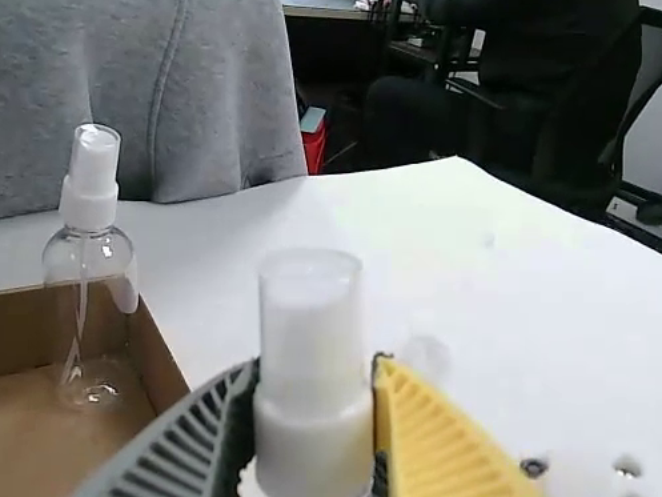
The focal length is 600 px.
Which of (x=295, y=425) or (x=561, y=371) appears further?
(x=561, y=371)

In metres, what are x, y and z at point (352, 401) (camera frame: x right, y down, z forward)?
(0.004, 0.027, 0.106)

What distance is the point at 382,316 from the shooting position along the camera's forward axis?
424mm

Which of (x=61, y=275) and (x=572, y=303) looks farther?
(x=572, y=303)

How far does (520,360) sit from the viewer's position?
15.83 inches

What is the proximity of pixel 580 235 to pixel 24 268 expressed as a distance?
47.2 cm

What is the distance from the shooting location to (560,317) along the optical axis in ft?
1.469

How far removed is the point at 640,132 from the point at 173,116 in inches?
92.50

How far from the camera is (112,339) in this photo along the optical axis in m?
0.336

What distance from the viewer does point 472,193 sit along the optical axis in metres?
0.618

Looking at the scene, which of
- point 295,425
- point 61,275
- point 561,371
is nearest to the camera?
point 295,425

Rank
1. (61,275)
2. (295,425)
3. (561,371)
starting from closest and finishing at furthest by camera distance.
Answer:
(295,425) → (61,275) → (561,371)

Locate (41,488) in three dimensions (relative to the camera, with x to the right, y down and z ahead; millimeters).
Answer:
(-128, 106, 267)

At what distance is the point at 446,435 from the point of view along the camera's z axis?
92 mm

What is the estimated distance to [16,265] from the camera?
1.332ft

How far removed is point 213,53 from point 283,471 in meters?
0.434

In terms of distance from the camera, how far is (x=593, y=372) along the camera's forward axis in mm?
399

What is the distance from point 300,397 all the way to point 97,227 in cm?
20.5

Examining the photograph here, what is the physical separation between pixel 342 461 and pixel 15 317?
0.862ft

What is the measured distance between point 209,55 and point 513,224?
31.3cm

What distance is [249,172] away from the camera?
1.847 ft

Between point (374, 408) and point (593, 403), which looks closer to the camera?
point (374, 408)

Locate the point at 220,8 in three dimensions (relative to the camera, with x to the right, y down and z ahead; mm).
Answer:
(-87, -188, 475)
